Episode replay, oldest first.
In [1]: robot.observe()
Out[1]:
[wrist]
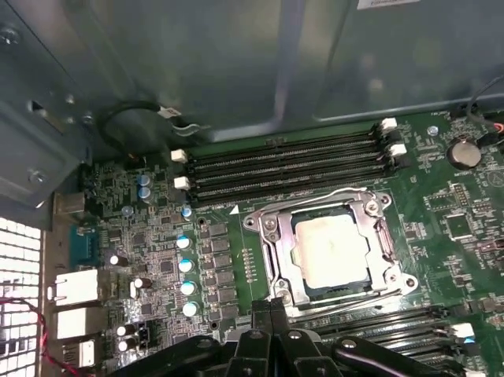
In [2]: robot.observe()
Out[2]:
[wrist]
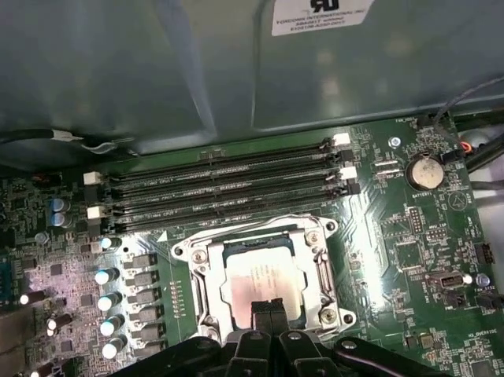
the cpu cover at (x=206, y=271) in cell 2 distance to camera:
186 mm
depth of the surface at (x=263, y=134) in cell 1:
232 mm
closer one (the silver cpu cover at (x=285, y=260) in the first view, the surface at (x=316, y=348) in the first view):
the surface at (x=316, y=348) in the first view
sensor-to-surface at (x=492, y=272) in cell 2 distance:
192 mm
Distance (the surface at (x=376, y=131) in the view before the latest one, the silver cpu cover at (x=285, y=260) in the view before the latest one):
112 mm
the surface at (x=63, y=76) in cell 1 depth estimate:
146 mm
